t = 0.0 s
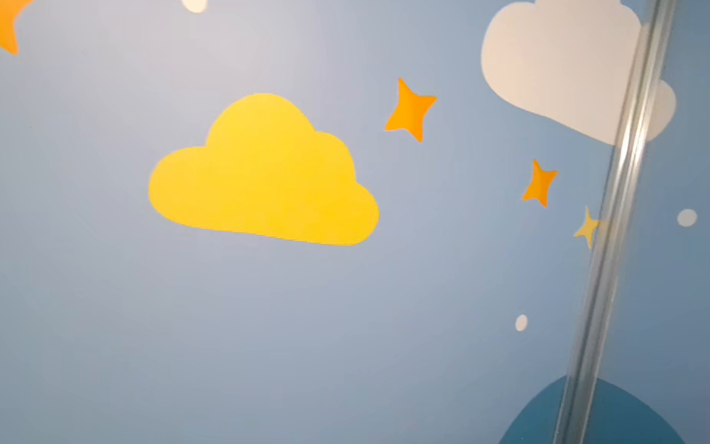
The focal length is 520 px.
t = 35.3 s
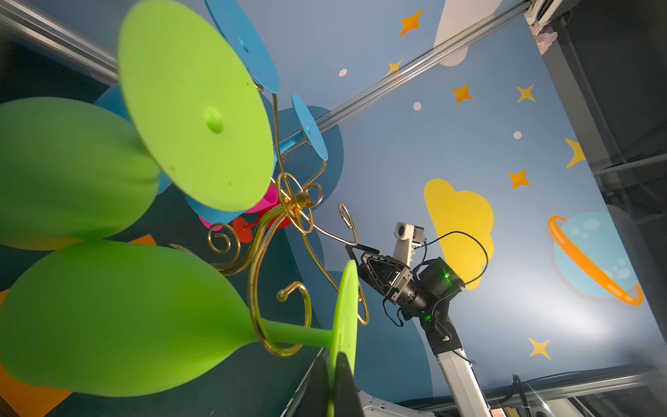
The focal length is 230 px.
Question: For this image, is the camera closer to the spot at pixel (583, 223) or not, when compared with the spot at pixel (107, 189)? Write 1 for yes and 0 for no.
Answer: 0

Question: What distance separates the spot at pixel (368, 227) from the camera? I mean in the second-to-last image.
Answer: 60.3 cm.

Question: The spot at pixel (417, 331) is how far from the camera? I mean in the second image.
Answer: 81.8 cm.

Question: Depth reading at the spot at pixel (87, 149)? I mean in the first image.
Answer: 44.1 cm.

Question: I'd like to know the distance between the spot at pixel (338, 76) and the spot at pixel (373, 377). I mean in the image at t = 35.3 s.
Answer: 94.9 cm.

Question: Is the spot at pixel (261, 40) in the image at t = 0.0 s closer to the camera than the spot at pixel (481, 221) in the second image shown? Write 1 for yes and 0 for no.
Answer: 1

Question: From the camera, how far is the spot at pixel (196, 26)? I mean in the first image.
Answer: 48.1 cm.

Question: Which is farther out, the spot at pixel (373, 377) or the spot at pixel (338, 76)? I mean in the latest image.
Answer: The spot at pixel (373, 377).

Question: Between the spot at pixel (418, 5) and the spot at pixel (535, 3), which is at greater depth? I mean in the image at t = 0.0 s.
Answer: The spot at pixel (535, 3).

